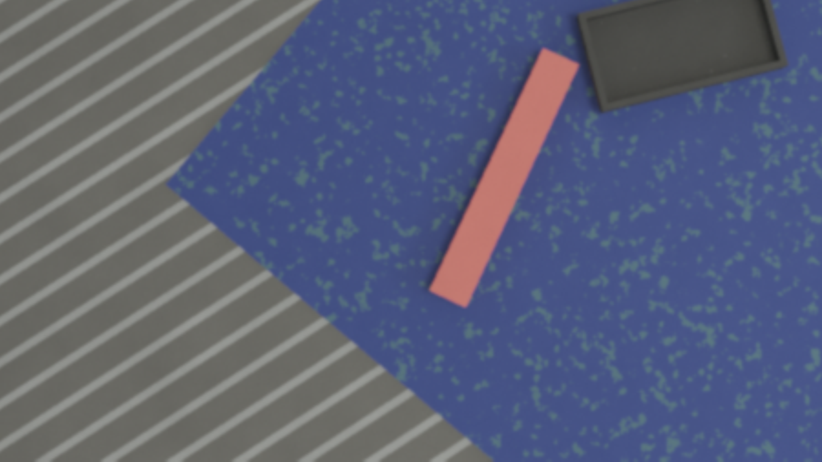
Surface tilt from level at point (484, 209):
0°
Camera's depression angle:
85°
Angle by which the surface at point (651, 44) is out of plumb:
90°
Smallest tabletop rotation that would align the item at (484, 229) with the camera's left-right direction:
65°
